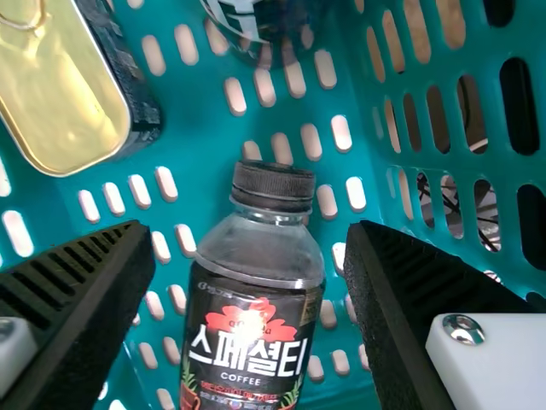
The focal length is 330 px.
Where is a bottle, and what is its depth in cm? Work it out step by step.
Location: (247, 342)
Endpoints: (189, 282), (321, 296)
Apparent span = √((321 - 189)² + (296 - 282)²) = 133 px
Actual span ≈ 6.0 cm
Depth = focal length · actual span / apparent span = 330 · 6.0 / 133 = 14.9 cm
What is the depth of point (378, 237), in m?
0.109
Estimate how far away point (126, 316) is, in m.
0.099
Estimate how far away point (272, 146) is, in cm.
19.8
